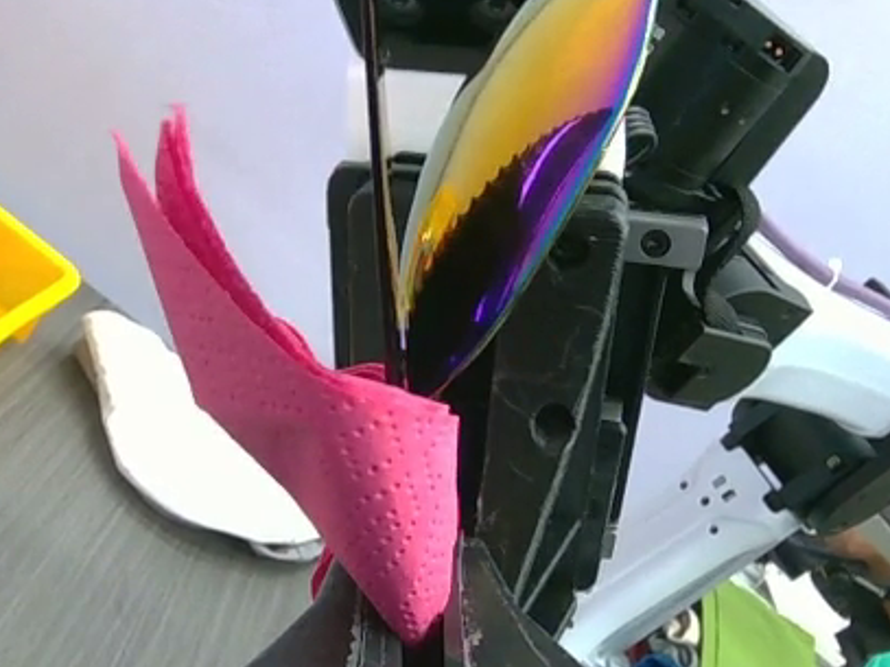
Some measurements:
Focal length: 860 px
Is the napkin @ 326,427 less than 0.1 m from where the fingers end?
yes

